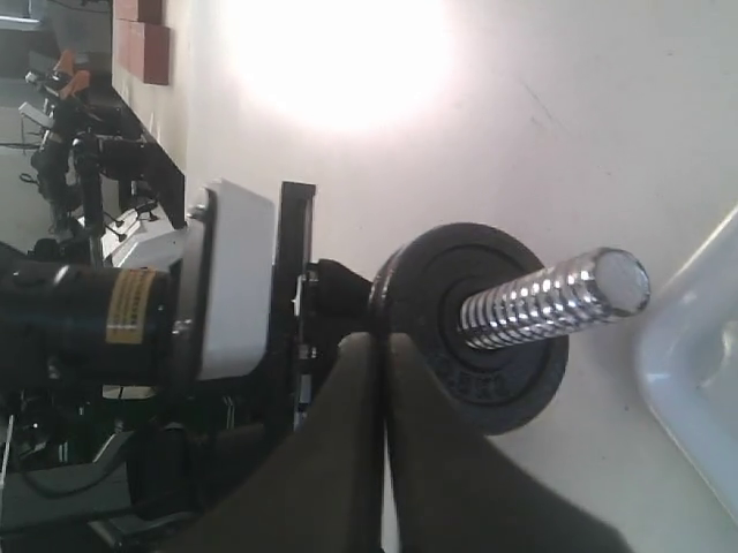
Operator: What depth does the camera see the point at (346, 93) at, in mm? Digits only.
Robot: 478
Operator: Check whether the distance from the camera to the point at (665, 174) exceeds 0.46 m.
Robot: no
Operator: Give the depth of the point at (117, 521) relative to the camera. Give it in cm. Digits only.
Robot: 47.7
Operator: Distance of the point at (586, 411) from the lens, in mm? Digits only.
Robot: 273
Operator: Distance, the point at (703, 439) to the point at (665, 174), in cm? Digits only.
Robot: 10.6
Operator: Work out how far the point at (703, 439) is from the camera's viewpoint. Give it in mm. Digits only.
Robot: 225
